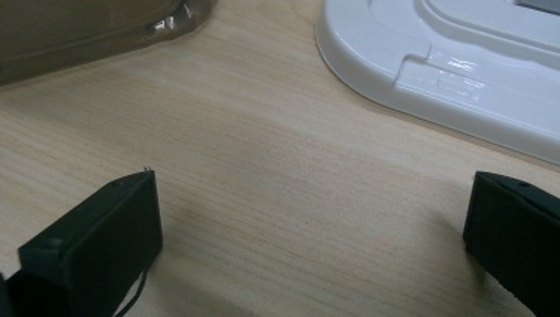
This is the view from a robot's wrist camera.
Let me know whether pixel (438, 27) is farther from the camera than 25 centimeters. (Y/N)
N
Let me know whether pixel (136, 63) is farther from the camera than 20 centimeters. (Y/N)
N
Let me know whether pixel (386, 259) is farther from the camera than 4 centimeters. (Y/N)
Y
Let me know whether pixel (139, 82) is farther from the camera than 17 centimeters. (Y/N)
N
